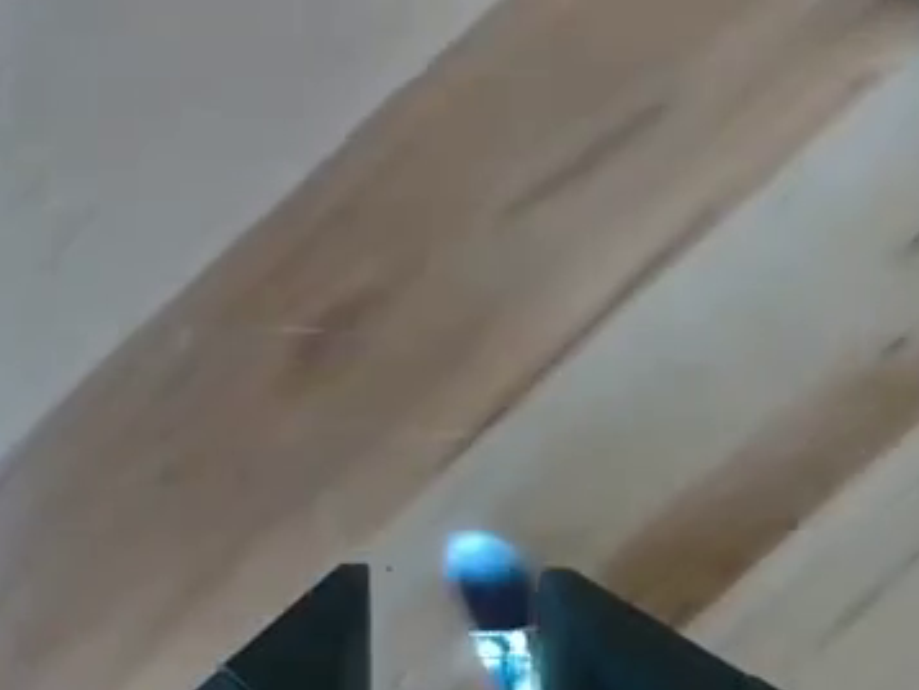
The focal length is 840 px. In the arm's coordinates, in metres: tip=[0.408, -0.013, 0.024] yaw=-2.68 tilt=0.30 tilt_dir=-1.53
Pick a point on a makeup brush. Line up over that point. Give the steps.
Makeup brush: pixel (485, 572)
Going straight down, the gripper lands at: (448, 588)
Error right in the picture ≈ 0.005 m
Error up in the picture ≈ 0.002 m
Picture right, in the arm's axes = (cos(yaw), sin(yaw)) = (cos(-2.68), sin(-2.68)) = (-0.895, -0.445)
Picture up, in the arm's axes = (-sin(yaw), cos(yaw)) = (0.445, -0.895)
Move = error right × picture right + error up × picture up = 0.005 × (-0.895, -0.445) + 0.002 × (0.445, -0.895) = (-0.004, -0.004) m
New position = tip + move = (0.408, -0.013) + (-0.004, -0.004) = (0.404, -0.017) m
Distance to move = √((-0.004)² + (-0.004)²) = 0.006 m
Lined up to begin with (within 0.02 m)? 0.006 < 0.02, so yes
